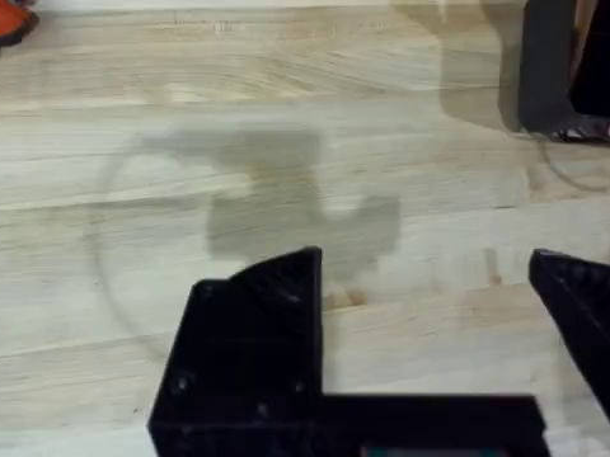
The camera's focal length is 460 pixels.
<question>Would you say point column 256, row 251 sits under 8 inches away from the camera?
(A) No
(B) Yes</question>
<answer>A</answer>
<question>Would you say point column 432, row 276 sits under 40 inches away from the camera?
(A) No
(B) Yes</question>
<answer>B</answer>
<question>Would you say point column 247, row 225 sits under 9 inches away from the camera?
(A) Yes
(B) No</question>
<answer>B</answer>
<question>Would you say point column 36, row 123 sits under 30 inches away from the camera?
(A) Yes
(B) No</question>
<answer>A</answer>
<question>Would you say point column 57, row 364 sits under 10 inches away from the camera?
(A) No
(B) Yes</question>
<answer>A</answer>
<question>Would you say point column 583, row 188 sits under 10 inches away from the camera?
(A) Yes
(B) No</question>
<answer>B</answer>
